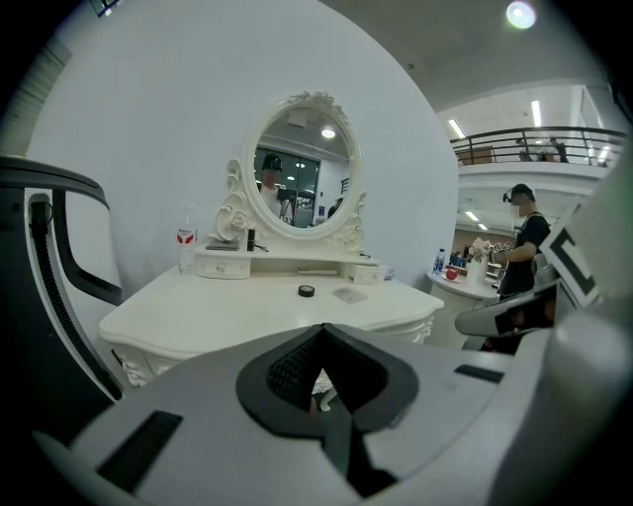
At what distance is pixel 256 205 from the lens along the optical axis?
533 millimetres

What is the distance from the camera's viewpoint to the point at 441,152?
0.933 metres

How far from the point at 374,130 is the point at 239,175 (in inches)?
28.30

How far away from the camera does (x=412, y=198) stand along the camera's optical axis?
849 mm

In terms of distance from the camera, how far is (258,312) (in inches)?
12.07

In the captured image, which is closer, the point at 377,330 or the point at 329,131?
the point at 377,330

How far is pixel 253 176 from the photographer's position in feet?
1.680

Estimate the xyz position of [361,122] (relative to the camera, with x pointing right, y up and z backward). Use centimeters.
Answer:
(22.2, 67.4, -61.2)

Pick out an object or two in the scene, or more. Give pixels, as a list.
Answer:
- person (519,257)

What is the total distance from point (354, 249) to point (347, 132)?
0.579 metres

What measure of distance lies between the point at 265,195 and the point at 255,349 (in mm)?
608

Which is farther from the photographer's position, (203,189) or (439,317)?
(439,317)

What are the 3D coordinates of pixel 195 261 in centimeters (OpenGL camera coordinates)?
(-38.4, -2.8, -39.1)

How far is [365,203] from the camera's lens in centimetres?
71.8

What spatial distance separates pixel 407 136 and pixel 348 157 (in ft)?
1.706

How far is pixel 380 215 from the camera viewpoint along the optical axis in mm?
771

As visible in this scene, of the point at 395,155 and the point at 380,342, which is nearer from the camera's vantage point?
the point at 380,342

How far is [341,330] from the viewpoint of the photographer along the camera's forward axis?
97 millimetres
